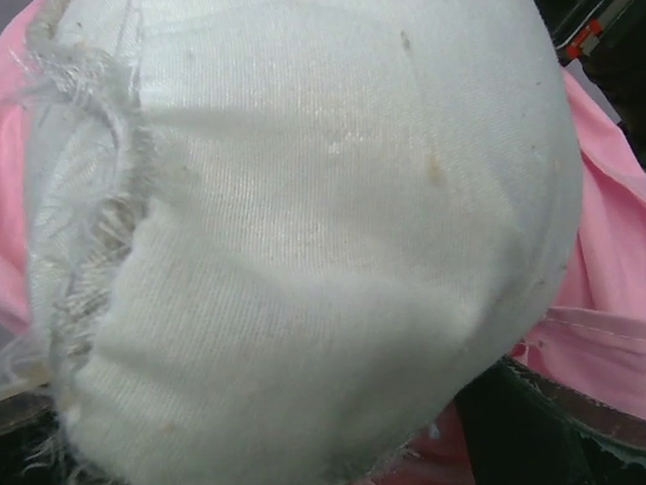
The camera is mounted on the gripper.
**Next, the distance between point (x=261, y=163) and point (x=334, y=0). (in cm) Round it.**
around 3 centimetres

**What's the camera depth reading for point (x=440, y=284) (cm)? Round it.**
around 8 centimetres

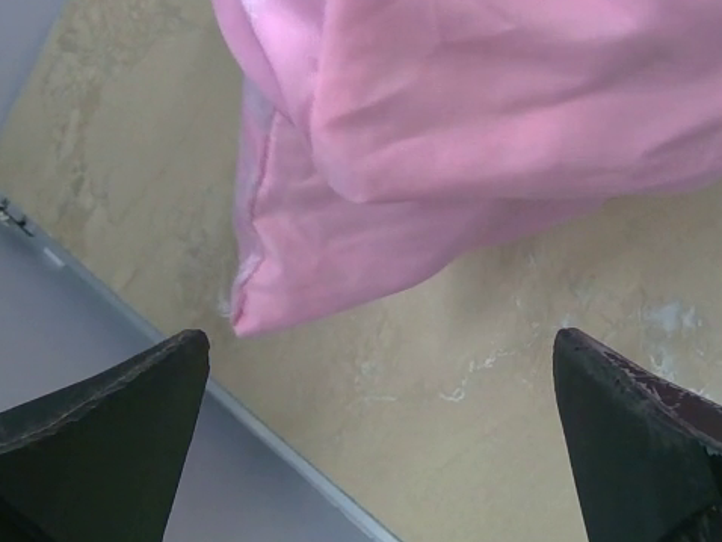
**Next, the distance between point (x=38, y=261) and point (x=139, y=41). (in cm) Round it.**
around 22 centimetres

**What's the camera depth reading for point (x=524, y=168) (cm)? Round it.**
around 16 centimetres

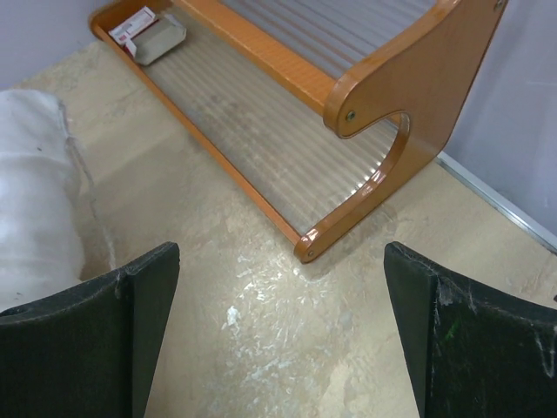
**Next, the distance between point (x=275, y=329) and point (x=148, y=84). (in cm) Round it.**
around 34 centimetres

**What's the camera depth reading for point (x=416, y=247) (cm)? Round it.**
around 30 centimetres

